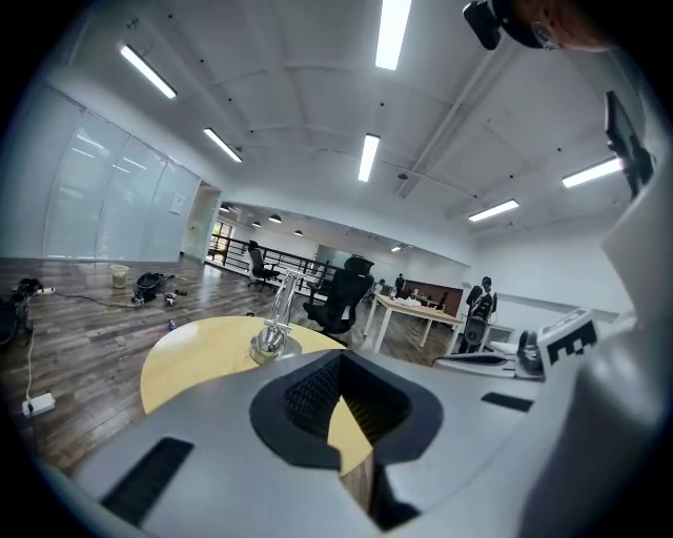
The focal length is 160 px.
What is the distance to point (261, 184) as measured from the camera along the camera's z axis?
3921mm

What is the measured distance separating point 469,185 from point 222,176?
6.336 metres

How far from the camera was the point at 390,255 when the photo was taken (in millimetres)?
5057

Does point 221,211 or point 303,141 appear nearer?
point 303,141

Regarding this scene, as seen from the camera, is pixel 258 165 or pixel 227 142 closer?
pixel 227 142

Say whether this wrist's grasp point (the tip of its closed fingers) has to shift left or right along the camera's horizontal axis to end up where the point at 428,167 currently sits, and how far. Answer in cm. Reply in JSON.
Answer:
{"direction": "right", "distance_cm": 169.1}

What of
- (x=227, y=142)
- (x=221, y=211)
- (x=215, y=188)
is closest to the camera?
(x=227, y=142)

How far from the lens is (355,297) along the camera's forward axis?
164.8cm

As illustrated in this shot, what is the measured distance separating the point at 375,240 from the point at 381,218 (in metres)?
1.210

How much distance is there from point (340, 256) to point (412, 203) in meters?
2.671

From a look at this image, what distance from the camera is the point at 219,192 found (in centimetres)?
386.2

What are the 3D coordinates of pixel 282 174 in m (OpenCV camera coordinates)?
(-1.592, -2.677, 3.903)

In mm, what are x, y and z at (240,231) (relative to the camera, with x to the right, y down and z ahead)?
(-3380, -1336, 4835)

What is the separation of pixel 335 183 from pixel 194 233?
4.491 meters

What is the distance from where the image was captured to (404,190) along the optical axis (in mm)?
3609

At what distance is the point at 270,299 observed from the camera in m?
2.966

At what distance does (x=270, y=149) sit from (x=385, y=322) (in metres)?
4.869

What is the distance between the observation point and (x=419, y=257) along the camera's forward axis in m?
5.056

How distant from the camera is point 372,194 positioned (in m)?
3.888

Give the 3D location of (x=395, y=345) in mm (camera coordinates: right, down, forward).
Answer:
(930, 1233, 2410)

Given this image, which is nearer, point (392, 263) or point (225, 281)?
point (225, 281)

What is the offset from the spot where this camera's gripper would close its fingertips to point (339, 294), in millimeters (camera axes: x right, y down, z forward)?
(-12, 183, 1440)

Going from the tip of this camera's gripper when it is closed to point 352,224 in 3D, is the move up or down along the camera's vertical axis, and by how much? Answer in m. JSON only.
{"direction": "up", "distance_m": 1.228}

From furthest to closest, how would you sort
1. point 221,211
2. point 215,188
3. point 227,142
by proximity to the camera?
point 221,211 > point 215,188 > point 227,142

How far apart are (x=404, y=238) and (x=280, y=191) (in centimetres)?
352.9

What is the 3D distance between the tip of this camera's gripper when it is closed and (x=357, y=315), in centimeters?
362.1

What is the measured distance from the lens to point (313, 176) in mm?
3892
